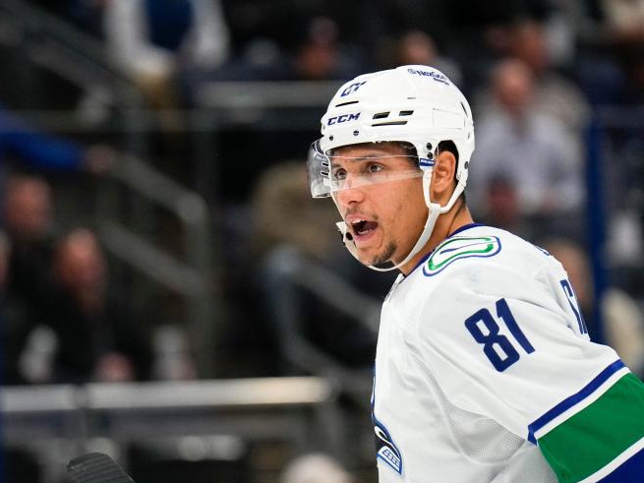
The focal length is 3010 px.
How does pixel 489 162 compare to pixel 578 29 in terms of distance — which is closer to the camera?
pixel 489 162

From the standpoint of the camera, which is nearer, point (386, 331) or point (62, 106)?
point (386, 331)

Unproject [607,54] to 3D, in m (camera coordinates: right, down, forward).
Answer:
(1.83, -1.20, 19.37)

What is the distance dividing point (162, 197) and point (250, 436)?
1070 millimetres

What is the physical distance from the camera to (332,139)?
5208mm

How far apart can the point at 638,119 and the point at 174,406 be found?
2.24 meters

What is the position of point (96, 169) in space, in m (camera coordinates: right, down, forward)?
(-0.89, -0.28, 11.91)

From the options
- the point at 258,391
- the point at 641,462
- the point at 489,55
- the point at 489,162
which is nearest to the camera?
the point at 641,462

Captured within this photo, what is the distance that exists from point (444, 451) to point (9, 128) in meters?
6.69

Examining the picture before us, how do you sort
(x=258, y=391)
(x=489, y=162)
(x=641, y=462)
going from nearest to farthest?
(x=641, y=462) → (x=258, y=391) → (x=489, y=162)

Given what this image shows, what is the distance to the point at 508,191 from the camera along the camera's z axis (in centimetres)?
1219

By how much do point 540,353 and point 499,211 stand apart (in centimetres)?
769

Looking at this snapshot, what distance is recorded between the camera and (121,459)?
11309 millimetres

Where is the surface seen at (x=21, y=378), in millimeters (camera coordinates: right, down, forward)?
(-1144, 520, 11422)

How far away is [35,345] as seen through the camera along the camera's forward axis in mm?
11602

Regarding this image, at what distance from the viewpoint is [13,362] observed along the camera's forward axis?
11.4 metres

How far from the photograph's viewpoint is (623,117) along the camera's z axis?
1209 cm

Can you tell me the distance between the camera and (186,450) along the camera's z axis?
11515 millimetres

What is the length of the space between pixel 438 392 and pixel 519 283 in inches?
9.3

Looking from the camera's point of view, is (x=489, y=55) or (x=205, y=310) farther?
(x=489, y=55)

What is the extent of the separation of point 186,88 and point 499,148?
1878 mm

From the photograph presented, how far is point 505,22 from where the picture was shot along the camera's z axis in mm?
18631

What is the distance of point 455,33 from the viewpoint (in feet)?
60.8
